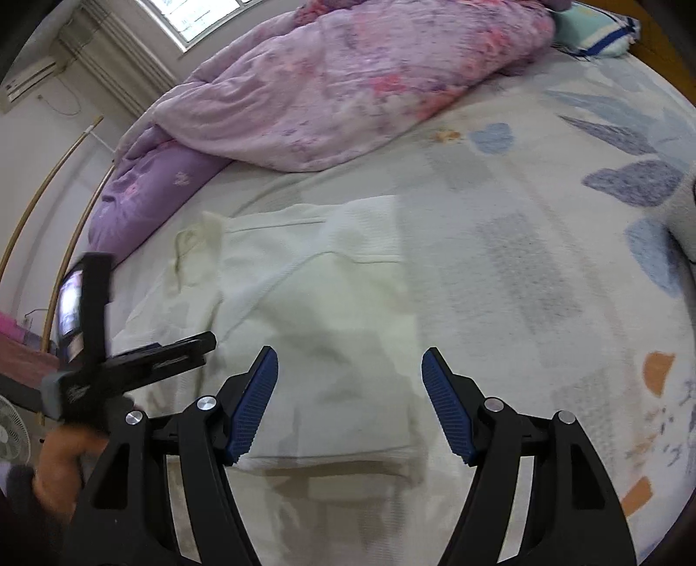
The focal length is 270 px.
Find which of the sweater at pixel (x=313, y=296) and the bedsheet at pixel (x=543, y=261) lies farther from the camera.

Looking at the sweater at pixel (x=313, y=296) and the bedsheet at pixel (x=543, y=261), the one further back is the sweater.

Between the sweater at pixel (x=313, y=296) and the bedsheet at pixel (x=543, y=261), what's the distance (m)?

As the crow flies, the sweater at pixel (x=313, y=296) to the bedsheet at pixel (x=543, y=261) is 0.228m.

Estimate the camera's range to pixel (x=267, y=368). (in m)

The range from the camera to pixel (x=267, y=368) is 0.108m.

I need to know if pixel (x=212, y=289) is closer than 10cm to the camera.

no

